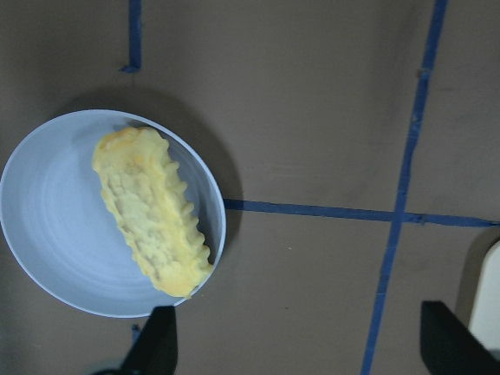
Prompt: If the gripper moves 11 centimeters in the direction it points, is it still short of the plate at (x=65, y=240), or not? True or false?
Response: True.

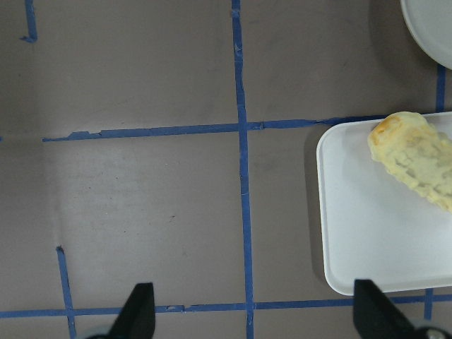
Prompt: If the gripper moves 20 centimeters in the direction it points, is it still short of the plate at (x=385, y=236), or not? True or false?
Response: True.

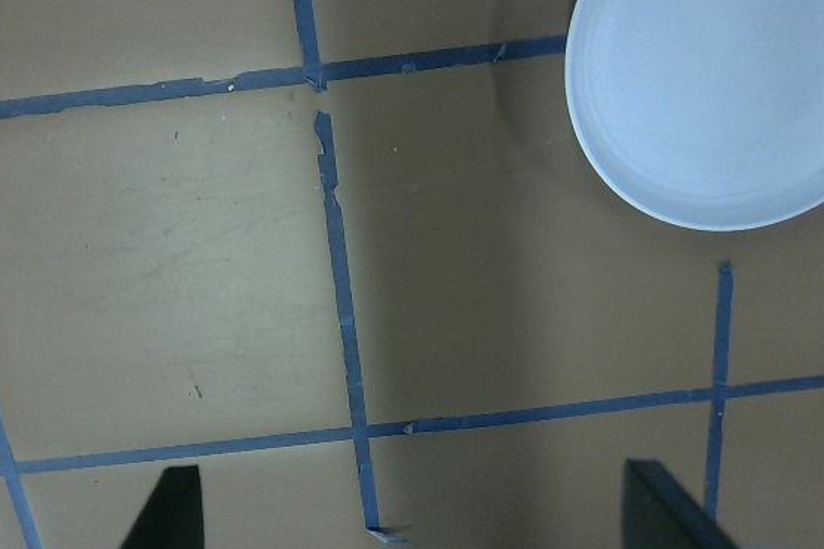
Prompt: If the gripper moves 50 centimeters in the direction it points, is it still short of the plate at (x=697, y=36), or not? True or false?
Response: False.

